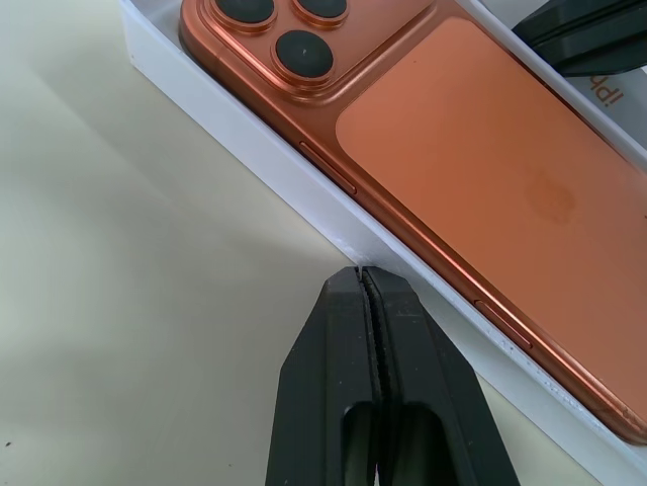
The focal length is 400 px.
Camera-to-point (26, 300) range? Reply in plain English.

Estimated at 84 mm.

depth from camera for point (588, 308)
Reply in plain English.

92 mm, roughly.

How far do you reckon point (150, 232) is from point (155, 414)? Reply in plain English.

About 41 mm, straight-line.

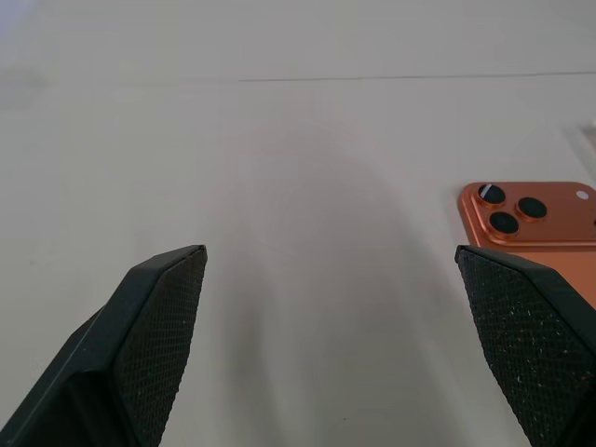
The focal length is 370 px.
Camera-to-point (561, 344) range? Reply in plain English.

Estimated at 62 mm.

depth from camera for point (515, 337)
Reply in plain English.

75 mm, roughly.

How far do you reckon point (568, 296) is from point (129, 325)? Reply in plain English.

About 78 mm, straight-line.

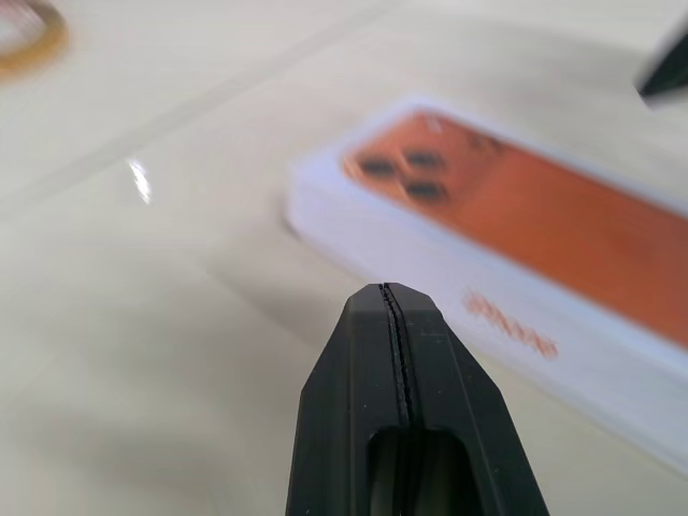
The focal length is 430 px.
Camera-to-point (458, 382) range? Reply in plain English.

Estimated at 64 mm.

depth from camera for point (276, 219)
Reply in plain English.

181 mm, roughly.

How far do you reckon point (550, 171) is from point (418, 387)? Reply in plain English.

About 136 mm, straight-line.

